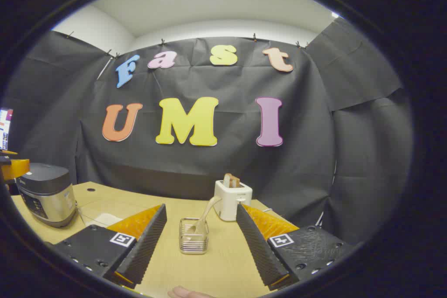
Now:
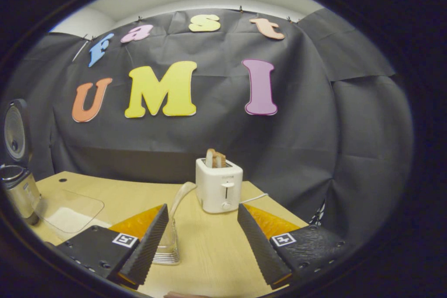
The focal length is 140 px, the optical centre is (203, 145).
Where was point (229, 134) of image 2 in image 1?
[242, 162]
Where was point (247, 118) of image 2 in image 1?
[258, 149]
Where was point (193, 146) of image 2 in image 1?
[214, 171]
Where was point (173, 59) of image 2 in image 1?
[198, 94]
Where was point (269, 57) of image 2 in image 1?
[279, 91]
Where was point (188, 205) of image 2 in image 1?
[208, 216]
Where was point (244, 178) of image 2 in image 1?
[253, 197]
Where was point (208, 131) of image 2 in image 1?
[226, 159]
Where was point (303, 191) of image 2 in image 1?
[303, 207]
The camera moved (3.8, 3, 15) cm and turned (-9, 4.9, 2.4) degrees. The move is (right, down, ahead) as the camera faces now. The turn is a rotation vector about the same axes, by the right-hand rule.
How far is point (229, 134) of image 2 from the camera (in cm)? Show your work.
Match in image 1: (242, 162)
Lens distortion: small
Corrected for the turn = (242, 162) rotated by (9, -4.9, -2.4) degrees = (229, 138)
Disparity in y = 138 - 134 = 4 px, too small to triangulate
Depth: about 59.1 cm
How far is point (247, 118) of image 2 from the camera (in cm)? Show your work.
Match in image 1: (258, 149)
Lens distortion: too large to triangulate
Depth: about 56.9 cm
